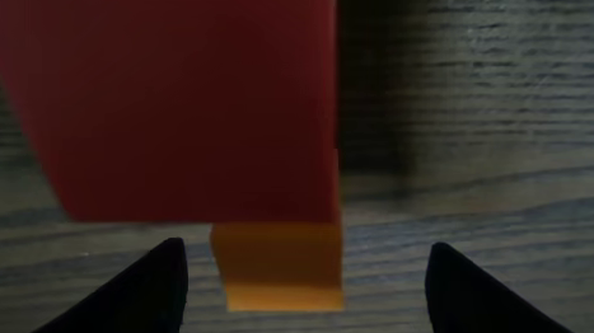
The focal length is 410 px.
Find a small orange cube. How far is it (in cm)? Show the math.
Position in the image: (279, 265)
Endpoints: (218, 267), (342, 264)
Span in the image = sqrt((342 - 218)^2 + (267 - 264)^2) = 124 px
Real span ≈ 2.5 cm
Depth = focal length * real span / span in the image = 410 * 2.5 / 124 = 8.3 cm
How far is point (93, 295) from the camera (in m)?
0.070
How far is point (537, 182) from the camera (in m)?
0.101
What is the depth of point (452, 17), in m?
0.080
